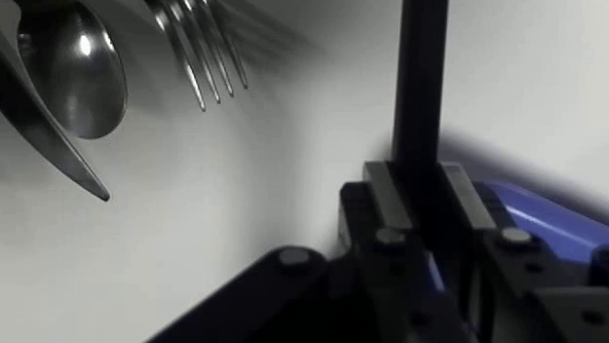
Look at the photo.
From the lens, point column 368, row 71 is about 26 cm away.
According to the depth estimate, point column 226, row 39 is 26 cm from the camera.
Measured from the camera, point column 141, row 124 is 28 cm away.
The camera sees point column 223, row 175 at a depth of 29 cm.
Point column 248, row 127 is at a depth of 28 cm.
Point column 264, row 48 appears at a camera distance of 26 cm.
